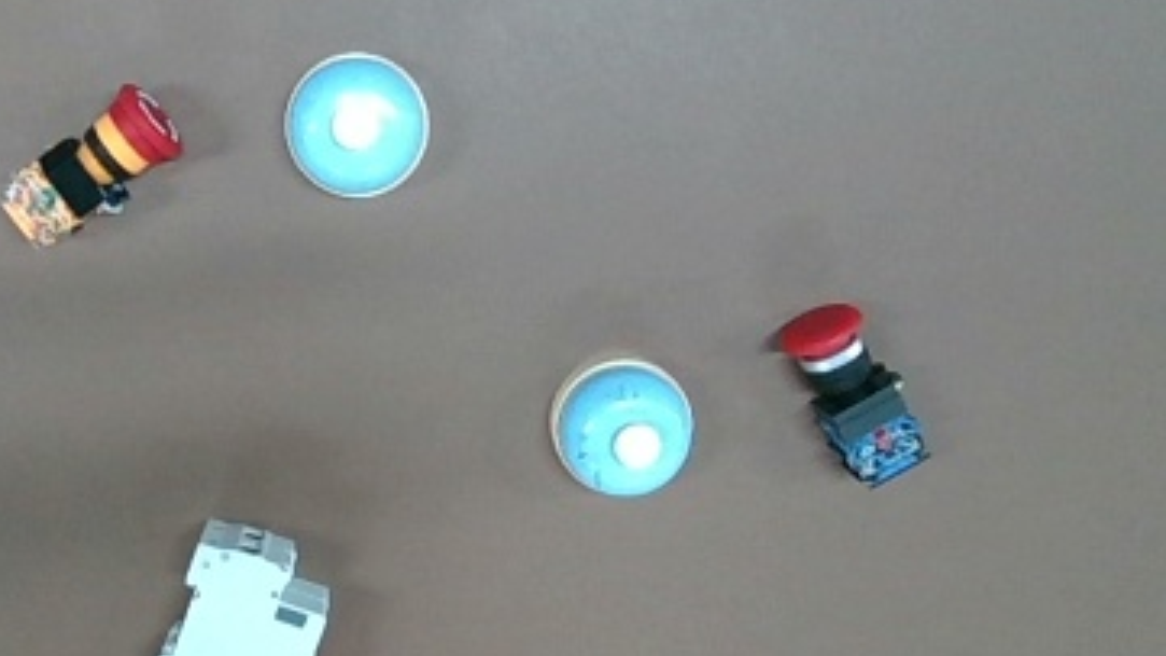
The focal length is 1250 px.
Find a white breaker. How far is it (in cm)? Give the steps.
Location: (247, 634)
Edges: (188, 605), (317, 648)
Apparent span = √((317 - 188)² + (648 - 605)²) = 136 px
Real span ≈ 6.1 cm
Depth = focal length × real span / apparent span = 1250 × 6.1 / 136 = 56.1 cm
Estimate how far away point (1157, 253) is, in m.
0.58
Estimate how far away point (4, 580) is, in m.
0.59
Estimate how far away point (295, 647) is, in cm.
55.9
